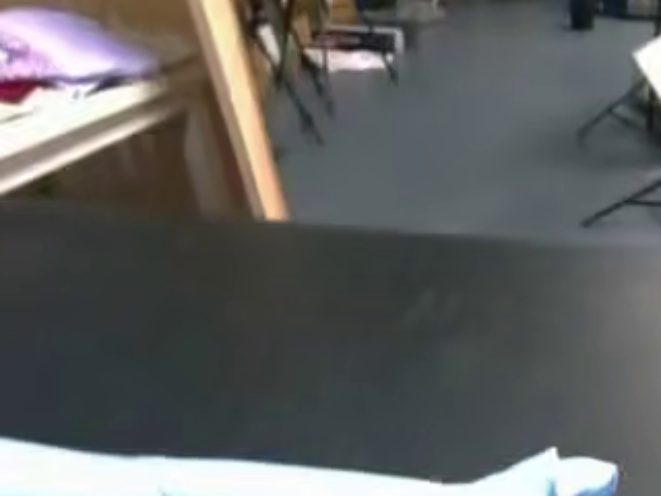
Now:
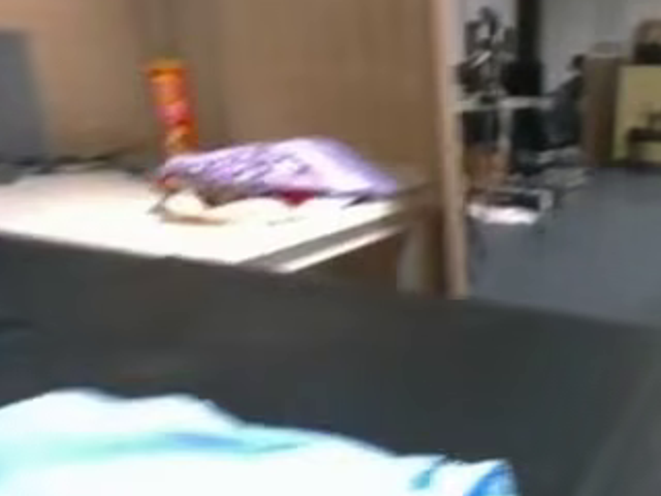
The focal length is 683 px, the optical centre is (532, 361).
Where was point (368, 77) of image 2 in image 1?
out of view
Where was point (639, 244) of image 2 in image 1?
[496, 84]
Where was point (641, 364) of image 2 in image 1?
[370, 281]
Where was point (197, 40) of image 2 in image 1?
out of view
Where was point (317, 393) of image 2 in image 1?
out of view
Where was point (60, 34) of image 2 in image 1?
out of view
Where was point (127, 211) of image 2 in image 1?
out of view
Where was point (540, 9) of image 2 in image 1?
out of view
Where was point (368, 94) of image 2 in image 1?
out of view
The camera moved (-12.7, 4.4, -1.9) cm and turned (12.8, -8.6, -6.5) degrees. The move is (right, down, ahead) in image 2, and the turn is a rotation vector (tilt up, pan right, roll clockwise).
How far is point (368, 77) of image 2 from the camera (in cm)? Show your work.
Match in image 1: out of view, so can't triangulate
Depth by eye ≈ 142.8 cm
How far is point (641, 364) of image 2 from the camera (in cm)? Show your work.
Match in image 1: (370, 281)
Lens distortion: small
Corrected for the turn = (370, 281) rotated by (-12.8, 8.6, 6.5) degrees = (477, 423)
Disparity in x = 477 - 641 = -164 px
Pixels from centre = 477 - 532 = -55 px
Depth = (focal length · move right - pixels from centre · move ahead) / disparity = (683 · (-12.7) - (-55) · (-1.9)) / (-164) = (-8674.1 - 104.5) / (-164) = -8778.6 / (-164) = 53.5 cm
